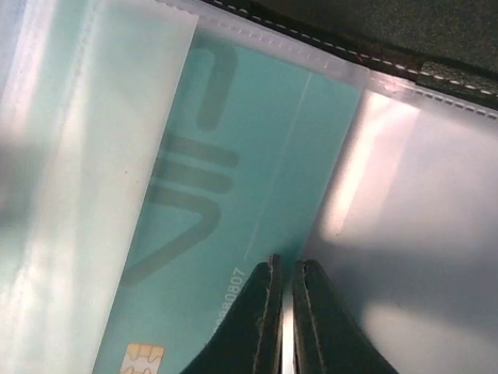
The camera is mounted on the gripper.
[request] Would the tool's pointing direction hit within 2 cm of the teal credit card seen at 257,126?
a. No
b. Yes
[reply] a. No
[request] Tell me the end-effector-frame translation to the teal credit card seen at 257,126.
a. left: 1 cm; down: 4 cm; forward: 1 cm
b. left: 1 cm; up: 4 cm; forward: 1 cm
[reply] b. left: 1 cm; up: 4 cm; forward: 1 cm
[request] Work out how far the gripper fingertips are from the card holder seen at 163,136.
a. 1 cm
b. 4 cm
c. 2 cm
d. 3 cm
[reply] b. 4 cm
